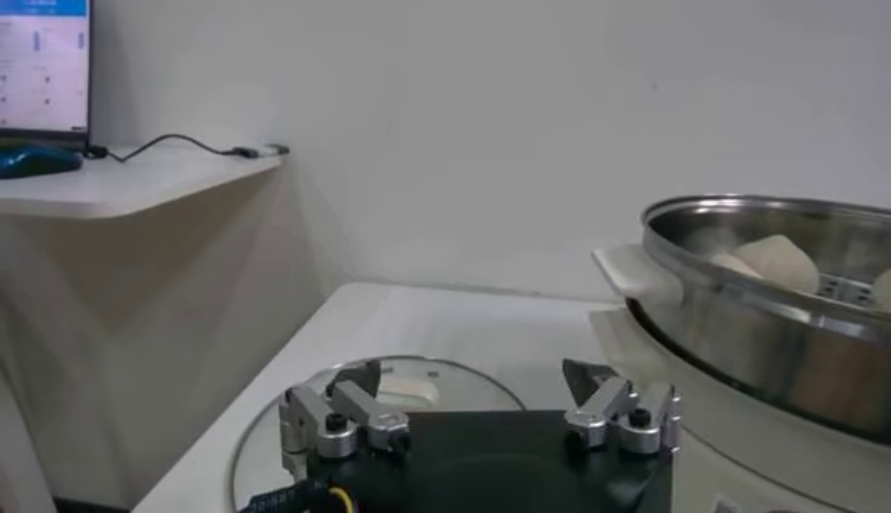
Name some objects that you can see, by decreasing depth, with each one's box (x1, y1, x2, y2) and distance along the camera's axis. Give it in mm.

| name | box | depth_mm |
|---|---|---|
| black usb cable | [84, 134, 290, 163] | 689 |
| computer monitor | [0, 0, 92, 144] | 675 |
| blue computer mouse | [0, 145, 82, 180] | 493 |
| glass pot lid | [230, 355, 525, 510] | 408 |
| white steamed bun | [732, 234, 820, 294] | 392 |

